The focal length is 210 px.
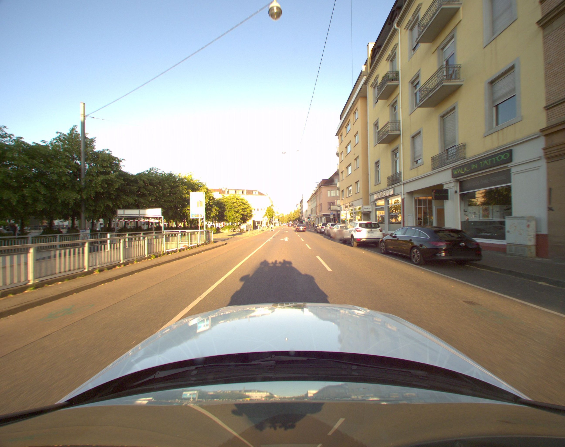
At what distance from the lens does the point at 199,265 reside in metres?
8.25

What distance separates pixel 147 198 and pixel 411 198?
77.0ft

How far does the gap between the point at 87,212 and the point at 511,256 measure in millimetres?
24987

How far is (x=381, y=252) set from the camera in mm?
10773

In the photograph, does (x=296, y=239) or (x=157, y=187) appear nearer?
(x=296, y=239)

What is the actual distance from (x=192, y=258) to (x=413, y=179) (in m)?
15.2

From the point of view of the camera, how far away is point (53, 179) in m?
14.2

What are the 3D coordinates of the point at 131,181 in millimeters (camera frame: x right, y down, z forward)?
(-14833, -3855, 20239)

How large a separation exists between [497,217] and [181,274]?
49.2ft

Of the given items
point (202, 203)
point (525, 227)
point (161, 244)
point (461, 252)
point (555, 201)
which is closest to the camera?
point (461, 252)

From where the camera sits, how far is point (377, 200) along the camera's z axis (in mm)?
22039

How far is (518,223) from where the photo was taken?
801 centimetres

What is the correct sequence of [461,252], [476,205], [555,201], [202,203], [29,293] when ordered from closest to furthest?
[29,293]
[461,252]
[555,201]
[476,205]
[202,203]

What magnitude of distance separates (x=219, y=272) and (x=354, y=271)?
169 inches

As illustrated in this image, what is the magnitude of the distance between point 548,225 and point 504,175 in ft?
9.06

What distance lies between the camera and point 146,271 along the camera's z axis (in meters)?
7.31

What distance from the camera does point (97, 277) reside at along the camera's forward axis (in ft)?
20.4

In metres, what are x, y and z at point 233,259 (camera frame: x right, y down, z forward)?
(-2.28, 1.61, 9.18)

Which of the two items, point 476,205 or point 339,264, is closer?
point 339,264

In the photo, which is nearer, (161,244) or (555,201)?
(555,201)

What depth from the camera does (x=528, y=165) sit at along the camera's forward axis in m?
7.98

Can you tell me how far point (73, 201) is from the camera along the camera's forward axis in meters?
14.4

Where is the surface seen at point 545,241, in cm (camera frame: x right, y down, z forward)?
(917, 67, 748)
